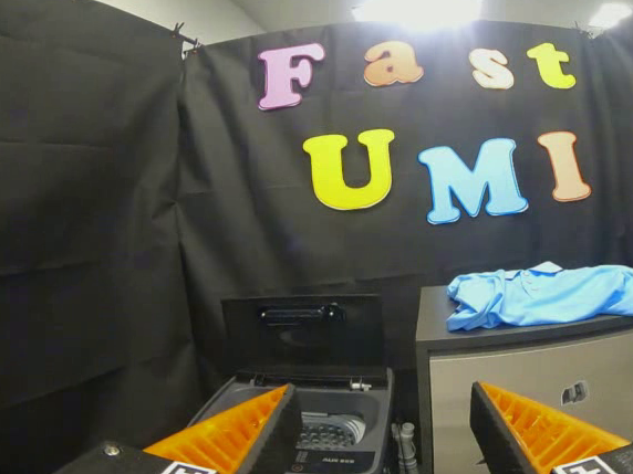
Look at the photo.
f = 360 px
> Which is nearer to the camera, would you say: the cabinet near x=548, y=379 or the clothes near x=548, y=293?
The cabinet
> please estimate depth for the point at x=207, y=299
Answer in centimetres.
119.7 centimetres
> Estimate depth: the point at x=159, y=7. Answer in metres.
1.231 metres
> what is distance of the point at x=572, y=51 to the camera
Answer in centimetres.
107.0 centimetres
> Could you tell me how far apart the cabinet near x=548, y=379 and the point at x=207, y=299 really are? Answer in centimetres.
107.2 centimetres
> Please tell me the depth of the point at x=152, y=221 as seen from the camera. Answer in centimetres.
111.7 centimetres
